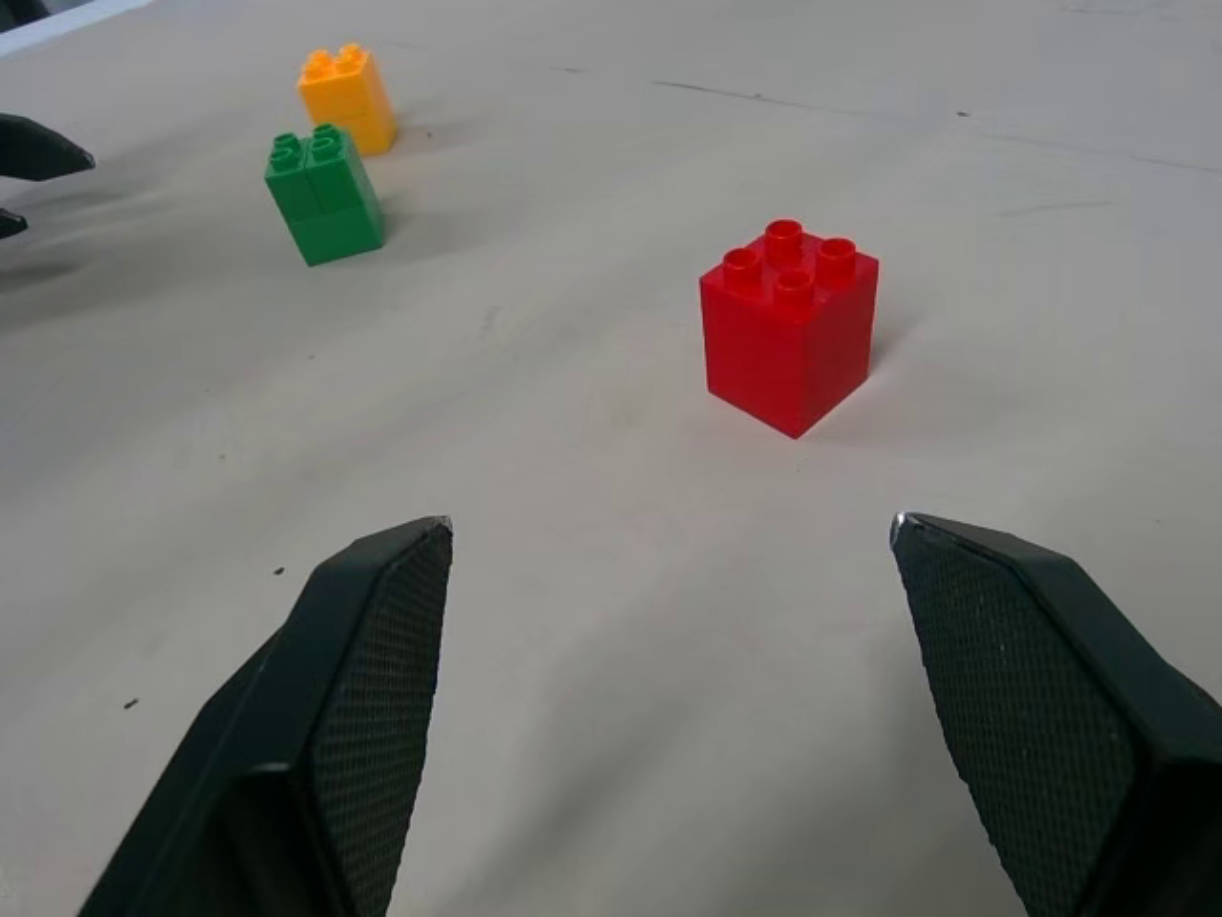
<question>How broad is the red cube, in mm? A rough figure will do. Answer in a sentence.</question>
<answer>The true width of the red cube is 41 mm.</answer>
